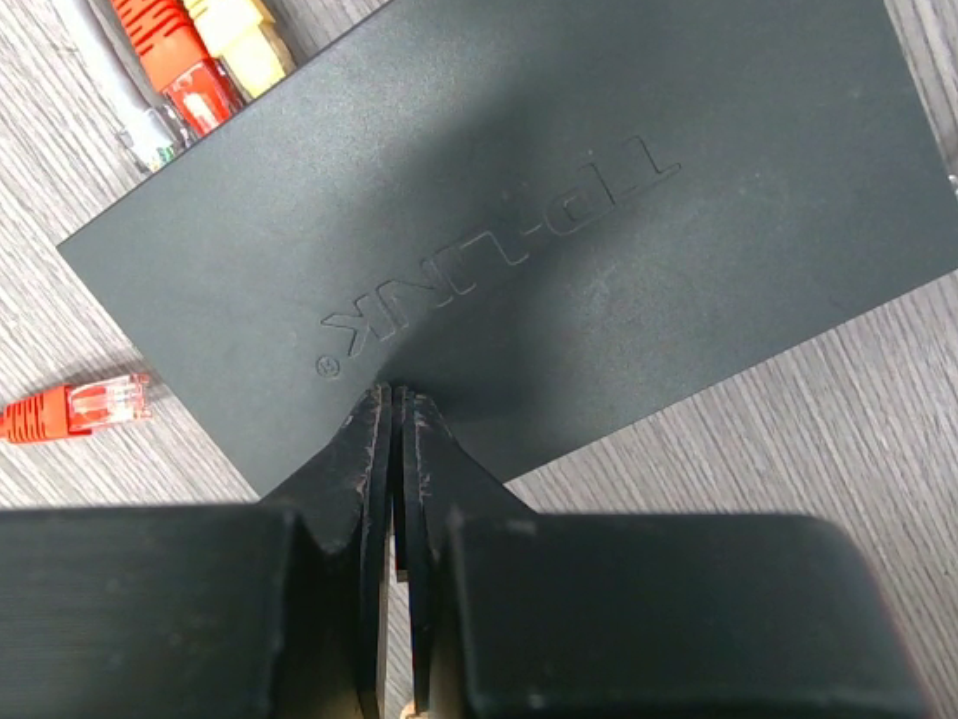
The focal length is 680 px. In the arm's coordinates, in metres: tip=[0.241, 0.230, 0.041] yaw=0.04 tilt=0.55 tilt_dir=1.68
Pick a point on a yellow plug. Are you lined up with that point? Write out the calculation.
Yellow plug: at (233, 19)
Going straight down, the gripper lands at: (400, 399)
Gap right in the image ≈ -0.035 m
Gap up in the image ≈ 0.079 m
Image right, in the arm's axes = (cos(yaw), sin(yaw)) = (cos(0.04), sin(0.04)) = (0.999, 0.040)
Image up, in the arm's axes = (-sin(yaw), cos(yaw)) = (-0.040, 0.999)
Move = gap right × image right + gap up × image up = -0.035 × (0.999, 0.040) + 0.079 × (-0.040, 0.999) = (-0.038, 0.078) m
Target = tip + move = (0.241, 0.230) + (-0.038, 0.078) = (0.203, 0.308) m
Distance to move = √((-0.038)² + 0.078²) = 0.087 m
Lined up (within 0.02 m)? 0.087 ≥ 0.02, so no
